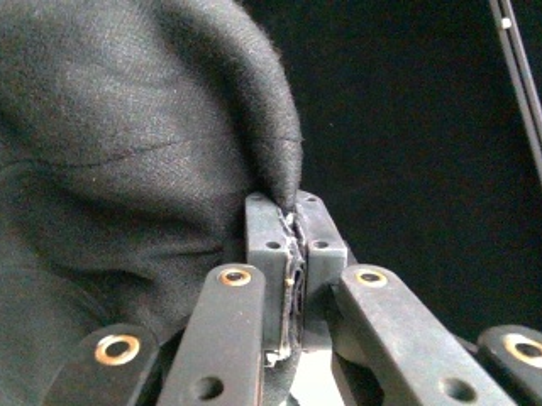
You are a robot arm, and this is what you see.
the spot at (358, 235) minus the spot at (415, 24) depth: 0.6 ft
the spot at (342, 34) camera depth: 4.3 ft
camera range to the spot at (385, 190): 4.3 ft
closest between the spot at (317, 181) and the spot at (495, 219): the spot at (495, 219)
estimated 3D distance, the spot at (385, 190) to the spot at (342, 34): 1.9 ft
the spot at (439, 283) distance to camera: 4.2 ft
